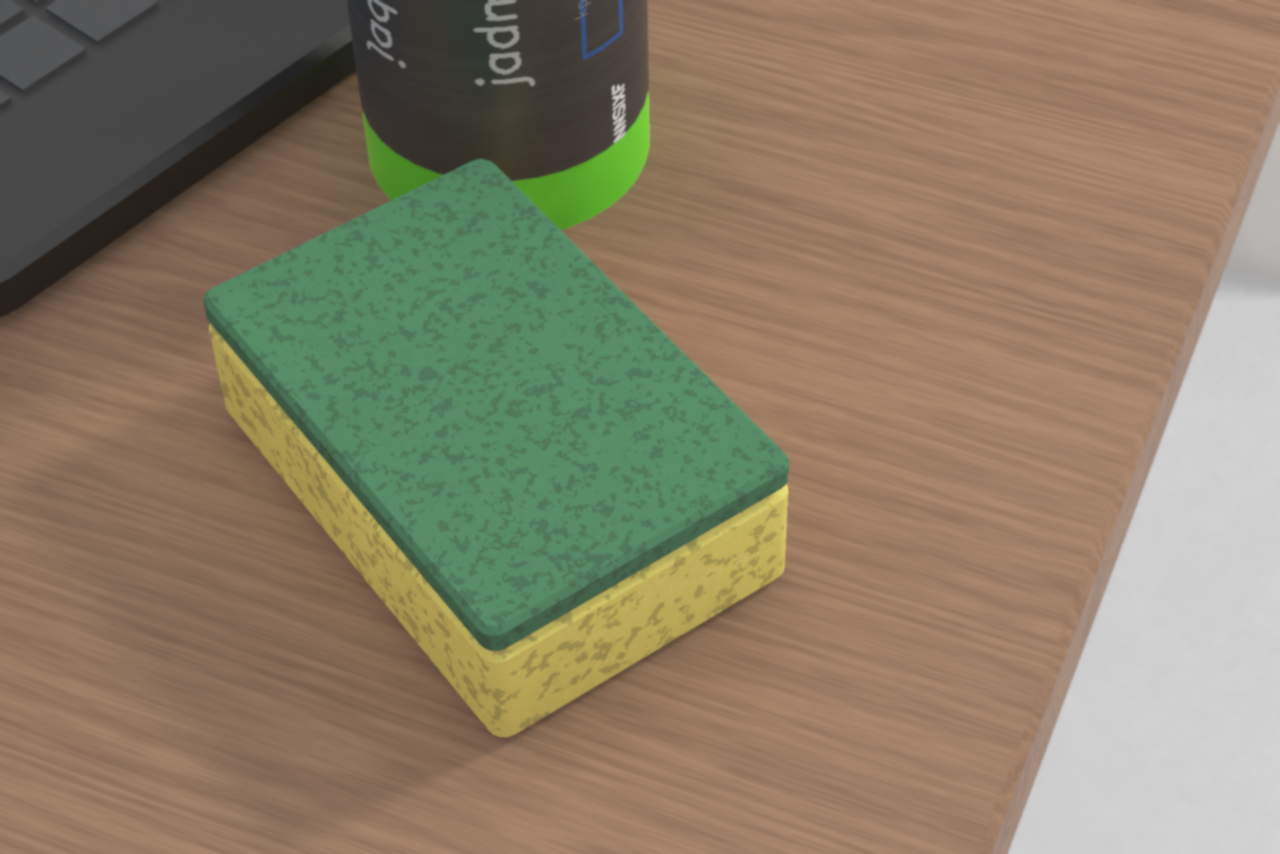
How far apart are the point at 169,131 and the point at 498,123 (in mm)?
70

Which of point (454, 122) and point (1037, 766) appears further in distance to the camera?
point (454, 122)

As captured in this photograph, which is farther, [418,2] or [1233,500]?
[1233,500]

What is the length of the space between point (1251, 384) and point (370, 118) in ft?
3.170

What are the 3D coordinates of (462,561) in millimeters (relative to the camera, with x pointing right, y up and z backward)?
(-27, -21, -378)

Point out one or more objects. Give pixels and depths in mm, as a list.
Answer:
- sponge (499, 441): 394 mm

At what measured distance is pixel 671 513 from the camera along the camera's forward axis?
1.258 ft

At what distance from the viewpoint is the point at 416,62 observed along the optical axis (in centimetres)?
43.9

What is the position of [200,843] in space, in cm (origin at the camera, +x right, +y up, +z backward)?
(-6.8, -6.5, -38.1)

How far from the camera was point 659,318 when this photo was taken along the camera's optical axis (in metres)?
0.453

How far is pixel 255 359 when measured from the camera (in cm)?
40.7

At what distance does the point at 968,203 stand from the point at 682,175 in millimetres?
56

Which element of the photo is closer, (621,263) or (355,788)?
(355,788)

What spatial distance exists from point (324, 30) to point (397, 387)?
0.117 metres

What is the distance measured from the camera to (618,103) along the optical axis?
0.456 metres

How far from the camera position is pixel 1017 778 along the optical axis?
0.388 meters

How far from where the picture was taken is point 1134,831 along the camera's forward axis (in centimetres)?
116.3

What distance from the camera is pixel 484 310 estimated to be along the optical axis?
413 millimetres
